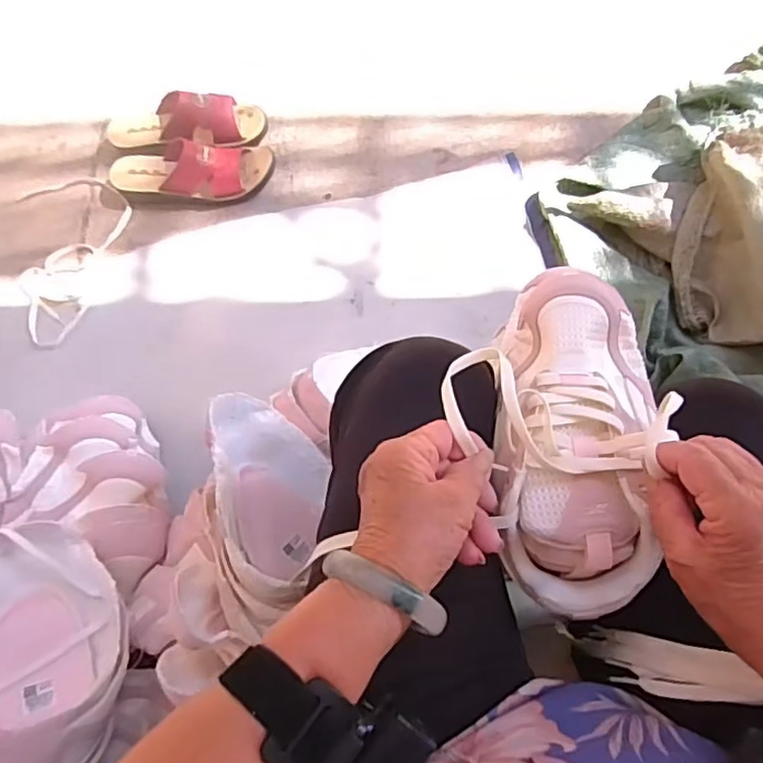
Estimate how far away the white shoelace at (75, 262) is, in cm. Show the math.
Edge pixels: (57, 184), (57, 347)
Physical size parallel to the image plane ~ 23.5 cm
Size in the image = 347 - 184 = 163 px
Focal length ~ 630 px
Depth = focal length * physical size / size in the image = 630 * 23.5 / 163 = 90.8 cm
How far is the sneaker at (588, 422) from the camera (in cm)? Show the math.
Edge pixels: (583, 270), (597, 619)
Physical size parallel to the image plane ~ 22.8 cm
Size in the image = sqrt((597 - 583)**2 + (619 - 270)**2) = 349 px
Depth = focal length * physical size / size in the image = 630 * 22.8 / 349 = 41.2 cm
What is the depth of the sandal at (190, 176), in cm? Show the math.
Edge pixels: (111, 165), (269, 178)
Physical size parallel to the image plane ~ 22.6 cm
Size in the image = sqrt((269 - 111)**2 + (178 - 165)**2) = 159 px
Depth = focal length * physical size / size in the image = 630 * 22.6 / 159 = 89.5 cm
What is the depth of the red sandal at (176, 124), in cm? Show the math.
Edge pixels: (107, 124), (266, 116)
Physical size parallel to the image plane ~ 23.7 cm
Size in the image = sqrt((266 - 107)**2 + (124 - 116)**2) = 159 px
Depth = focal length * physical size / size in the image = 630 * 23.7 / 159 = 93.9 cm
